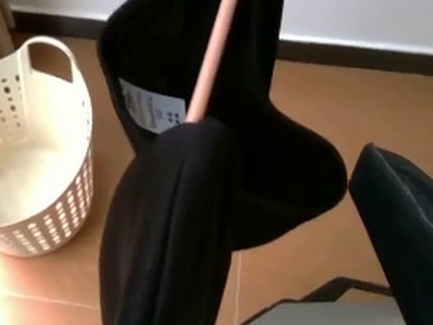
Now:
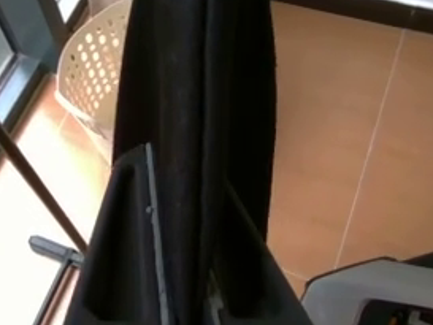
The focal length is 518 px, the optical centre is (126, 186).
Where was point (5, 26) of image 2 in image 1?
out of view
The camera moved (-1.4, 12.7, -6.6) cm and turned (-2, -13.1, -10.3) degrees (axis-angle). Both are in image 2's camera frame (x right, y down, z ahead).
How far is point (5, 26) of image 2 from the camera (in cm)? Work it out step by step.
In image 1: out of view, so can't triangulate
Depth ≈ 152.3 cm
